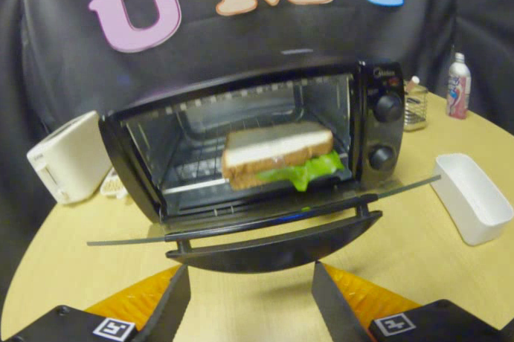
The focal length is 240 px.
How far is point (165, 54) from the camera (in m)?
0.601
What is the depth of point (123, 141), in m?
0.232
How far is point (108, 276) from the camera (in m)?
0.258
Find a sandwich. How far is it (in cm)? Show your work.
Pixel: (279, 152)
Edges: (221, 167), (336, 151)
Size in the image = √((336 - 221)² + (167 - 151)²) = 116 px
Actual size ≈ 11.9 cm
Distance from the camera = focal length × actual size / size in the image = 240 × 11.9 / 116 = 24.6 cm
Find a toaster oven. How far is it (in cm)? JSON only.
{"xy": [166, 134], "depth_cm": 34.0}
